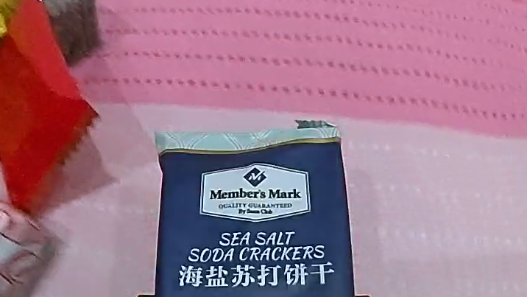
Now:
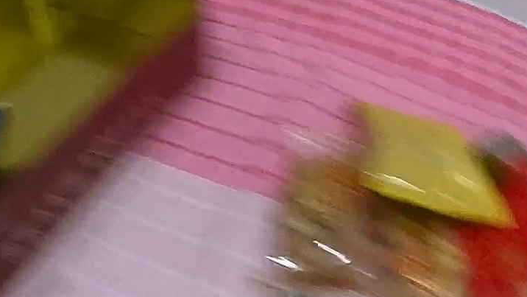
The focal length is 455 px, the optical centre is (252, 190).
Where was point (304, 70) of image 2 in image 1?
out of view
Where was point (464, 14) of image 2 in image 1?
out of view
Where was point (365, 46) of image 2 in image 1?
out of view
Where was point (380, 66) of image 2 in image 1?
out of view
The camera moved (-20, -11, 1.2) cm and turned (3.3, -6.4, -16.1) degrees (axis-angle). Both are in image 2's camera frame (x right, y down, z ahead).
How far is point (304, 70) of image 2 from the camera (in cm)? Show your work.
In image 1: out of view, so can't triangulate
Depth by eye ≈ 29.4 cm
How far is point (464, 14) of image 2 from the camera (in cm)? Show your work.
In image 1: out of view, so can't triangulate
Depth by eye ≈ 36.5 cm
